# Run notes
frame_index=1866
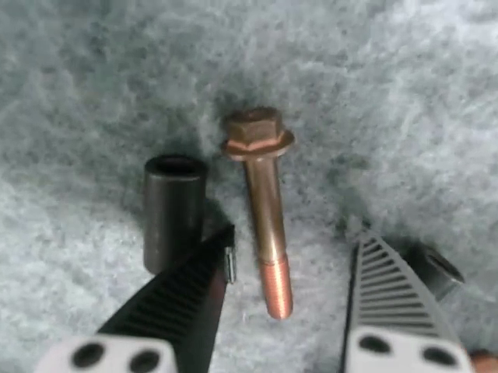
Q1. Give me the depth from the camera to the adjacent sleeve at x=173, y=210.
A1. Roughly 9.9 centimeters.

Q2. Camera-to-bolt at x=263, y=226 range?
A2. It's 11.0 centimeters away.

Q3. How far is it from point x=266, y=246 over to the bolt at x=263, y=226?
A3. Around 0.8 centimeters.

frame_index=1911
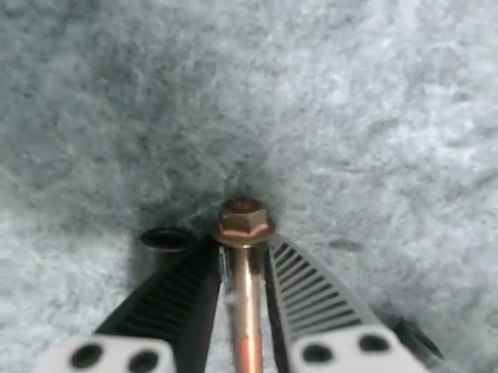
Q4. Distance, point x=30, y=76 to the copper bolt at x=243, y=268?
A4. It's about 8.5 centimeters.

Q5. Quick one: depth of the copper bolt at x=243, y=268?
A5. Close to 11.3 centimeters.

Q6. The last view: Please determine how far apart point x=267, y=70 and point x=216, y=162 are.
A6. Best guess: 3.2 centimeters.

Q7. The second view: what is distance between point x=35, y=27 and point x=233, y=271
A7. It comes to 9.1 centimeters.

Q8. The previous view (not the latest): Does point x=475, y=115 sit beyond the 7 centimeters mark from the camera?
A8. yes

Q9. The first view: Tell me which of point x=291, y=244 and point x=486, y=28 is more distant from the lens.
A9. Point x=291, y=244 is further.

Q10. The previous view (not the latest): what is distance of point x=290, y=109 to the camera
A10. Estimated at 10.0 centimeters.

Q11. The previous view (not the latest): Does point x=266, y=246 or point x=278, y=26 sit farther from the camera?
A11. Point x=266, y=246 lies farther out.

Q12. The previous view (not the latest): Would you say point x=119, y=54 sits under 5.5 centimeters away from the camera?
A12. no

